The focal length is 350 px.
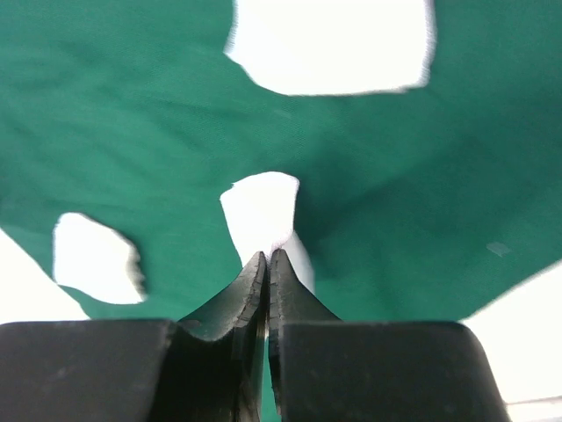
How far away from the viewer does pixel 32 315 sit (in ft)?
1.122

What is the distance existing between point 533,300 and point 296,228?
0.111 meters

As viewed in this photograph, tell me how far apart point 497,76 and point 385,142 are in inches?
1.79

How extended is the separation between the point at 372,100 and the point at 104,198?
0.185 m

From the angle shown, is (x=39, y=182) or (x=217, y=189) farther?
(x=39, y=182)

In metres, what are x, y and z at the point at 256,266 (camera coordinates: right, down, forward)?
(-0.009, 0.018, 0.120)

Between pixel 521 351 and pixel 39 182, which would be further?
pixel 39 182

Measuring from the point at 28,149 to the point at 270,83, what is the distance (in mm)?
201

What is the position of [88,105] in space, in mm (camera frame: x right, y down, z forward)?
(-117, -65, 207)

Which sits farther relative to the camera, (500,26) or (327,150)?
(327,150)

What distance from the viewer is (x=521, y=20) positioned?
11.5 centimetres

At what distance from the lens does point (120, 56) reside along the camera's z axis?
18.6 cm

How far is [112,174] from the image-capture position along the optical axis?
221mm

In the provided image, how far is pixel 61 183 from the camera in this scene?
24.4 centimetres

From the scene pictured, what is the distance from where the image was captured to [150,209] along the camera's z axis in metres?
0.219

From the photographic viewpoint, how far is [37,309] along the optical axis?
335 mm

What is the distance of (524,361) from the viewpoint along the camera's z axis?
15.9 centimetres

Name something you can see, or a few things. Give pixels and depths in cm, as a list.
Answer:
- drape [133, 132]: 20.2 cm
